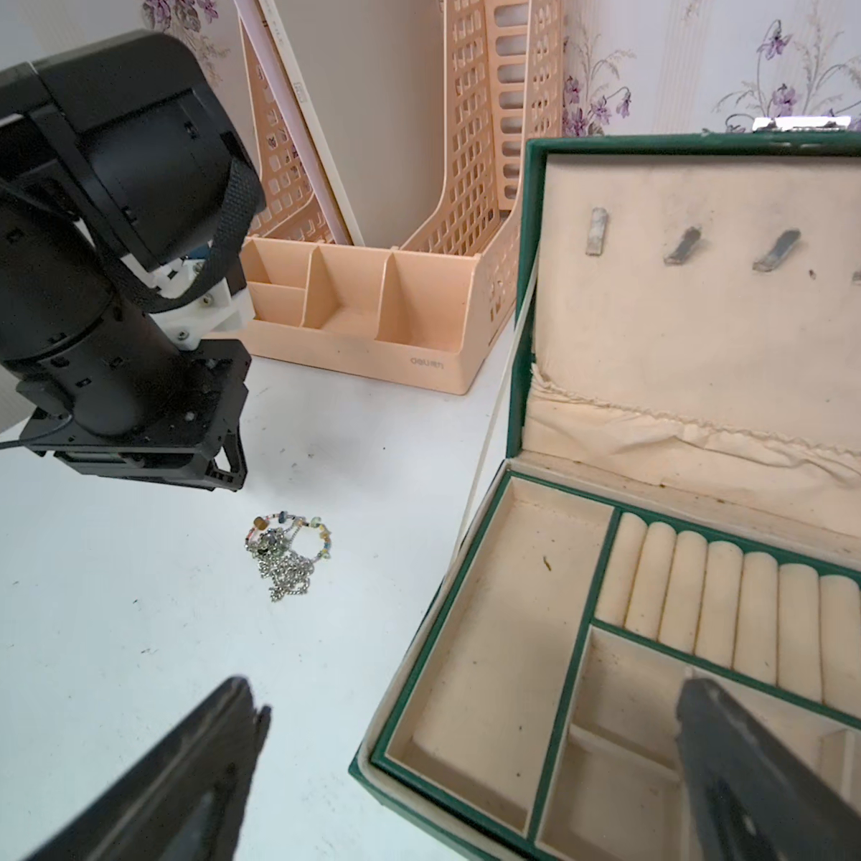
distance camera to the lid @ (849, 374): 9 inches
alignment offset from the gripper's centerline to the lid @ (849, 374): 7 inches to the right / 0 inches up
fingertips to the box @ (791, 417) along approach axis: 6 inches
